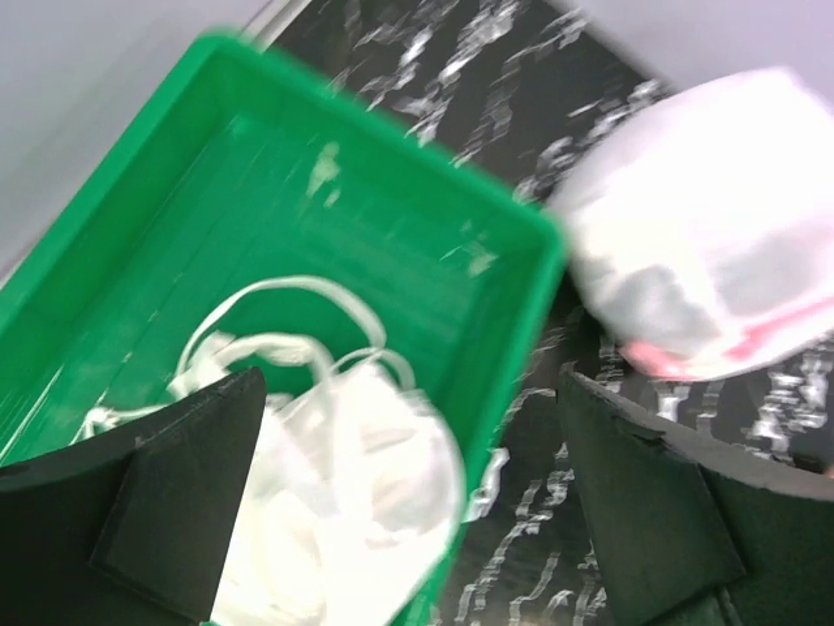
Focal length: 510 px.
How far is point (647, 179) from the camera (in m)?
0.287
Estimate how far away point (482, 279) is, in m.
0.365
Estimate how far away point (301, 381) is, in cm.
31.2
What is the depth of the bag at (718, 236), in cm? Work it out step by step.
Actual size ≈ 16.9 cm
Edge pixels: (666, 100), (767, 364)
Apparent size = sqrt((767 - 666)^2 + (364 - 100)^2) = 283 px
Depth = focal length * actual size / apparent size = 510 * 16.9 / 283 = 30.5 cm
